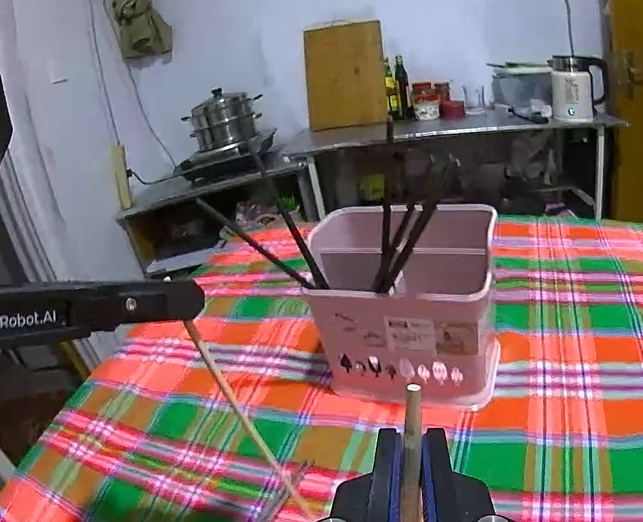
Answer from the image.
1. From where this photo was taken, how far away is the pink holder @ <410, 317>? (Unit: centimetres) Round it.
31cm.
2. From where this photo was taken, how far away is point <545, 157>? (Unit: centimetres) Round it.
158cm.
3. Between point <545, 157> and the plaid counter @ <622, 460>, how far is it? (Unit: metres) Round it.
1.62m.
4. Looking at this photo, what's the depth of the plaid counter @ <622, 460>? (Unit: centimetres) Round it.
23cm.
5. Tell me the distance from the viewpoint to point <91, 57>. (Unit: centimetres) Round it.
138cm.
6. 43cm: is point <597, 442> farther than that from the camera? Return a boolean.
False
